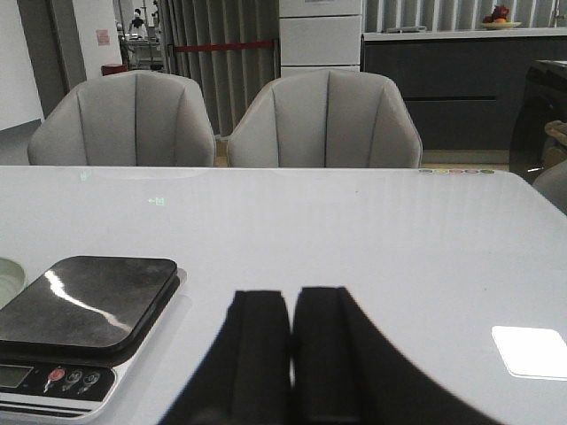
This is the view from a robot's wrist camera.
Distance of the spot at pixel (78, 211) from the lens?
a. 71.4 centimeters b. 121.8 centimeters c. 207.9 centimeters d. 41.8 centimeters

a. 71.4 centimeters

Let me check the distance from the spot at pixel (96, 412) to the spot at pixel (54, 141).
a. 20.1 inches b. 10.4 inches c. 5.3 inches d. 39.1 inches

d. 39.1 inches

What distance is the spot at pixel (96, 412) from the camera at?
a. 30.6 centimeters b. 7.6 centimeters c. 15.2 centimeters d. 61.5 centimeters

a. 30.6 centimeters

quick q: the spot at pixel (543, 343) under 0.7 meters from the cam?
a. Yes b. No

a. Yes

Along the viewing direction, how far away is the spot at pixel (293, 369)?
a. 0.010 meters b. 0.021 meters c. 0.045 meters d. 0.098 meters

d. 0.098 meters

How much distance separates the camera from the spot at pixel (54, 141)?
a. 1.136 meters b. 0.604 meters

a. 1.136 meters

